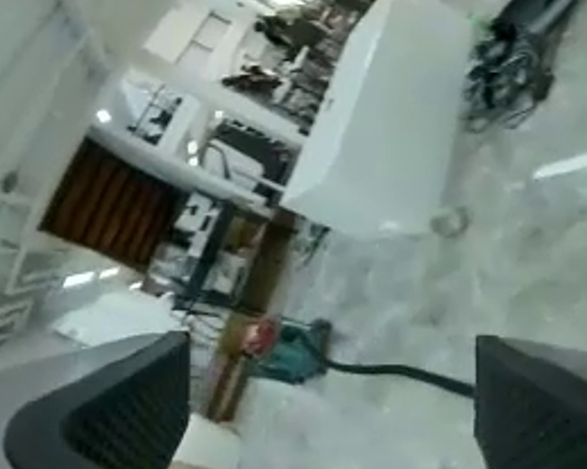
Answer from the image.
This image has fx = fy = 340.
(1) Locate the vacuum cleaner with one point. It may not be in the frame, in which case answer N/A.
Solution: 291,359
